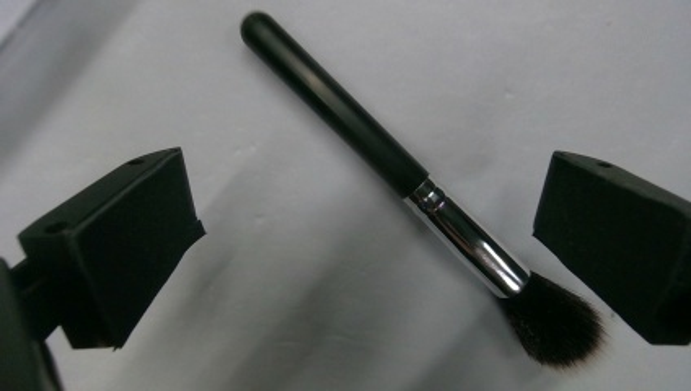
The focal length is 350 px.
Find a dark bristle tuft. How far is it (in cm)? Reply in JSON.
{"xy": [553, 318], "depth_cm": 11.6}
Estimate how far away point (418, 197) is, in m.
0.112
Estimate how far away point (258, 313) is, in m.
0.122
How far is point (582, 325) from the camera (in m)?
0.116
